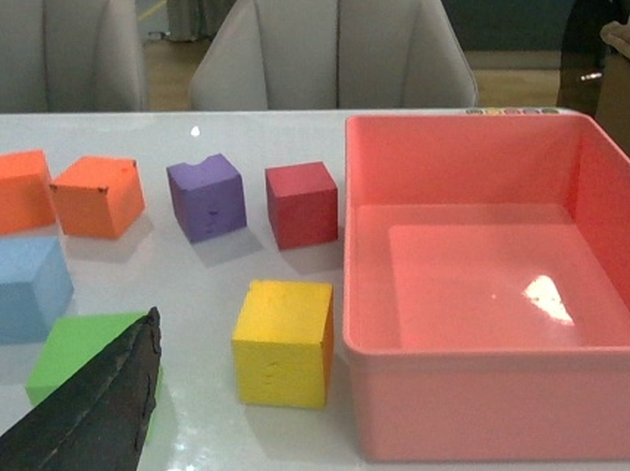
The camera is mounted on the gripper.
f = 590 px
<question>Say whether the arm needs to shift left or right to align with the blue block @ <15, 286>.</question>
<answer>left</answer>
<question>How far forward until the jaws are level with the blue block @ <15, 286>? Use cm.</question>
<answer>26.5 cm</answer>
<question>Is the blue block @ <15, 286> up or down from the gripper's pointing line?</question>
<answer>down</answer>
